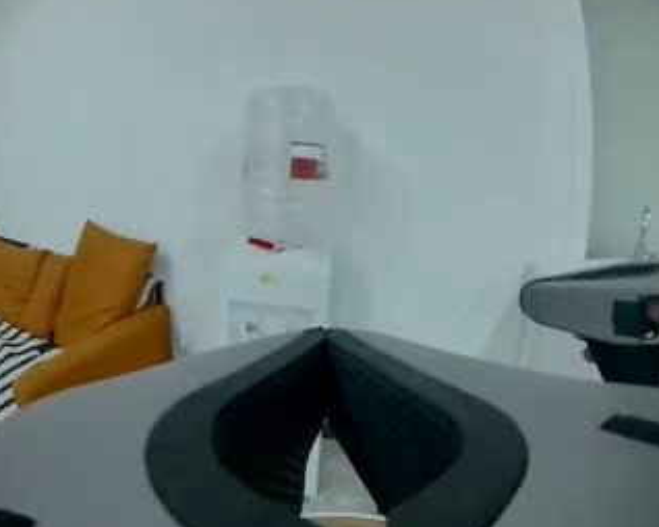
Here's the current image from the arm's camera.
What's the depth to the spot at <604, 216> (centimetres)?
Roughly 118.6 cm.
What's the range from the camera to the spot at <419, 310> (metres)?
Roughly 1.170 m.
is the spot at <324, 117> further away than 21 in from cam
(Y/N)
Y
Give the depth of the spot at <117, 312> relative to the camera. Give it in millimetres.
1056 mm or so.
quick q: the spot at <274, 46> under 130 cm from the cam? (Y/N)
Y
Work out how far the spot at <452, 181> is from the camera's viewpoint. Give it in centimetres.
The depth is 103.7 cm.
